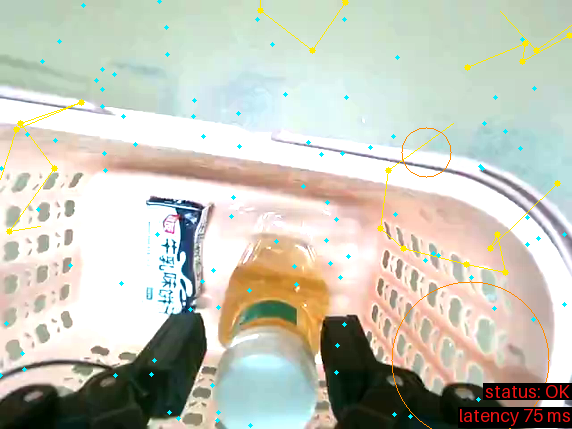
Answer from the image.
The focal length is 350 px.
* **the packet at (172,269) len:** 8.9 centimeters
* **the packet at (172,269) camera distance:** 26.2 centimeters
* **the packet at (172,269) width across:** 4.0 centimeters
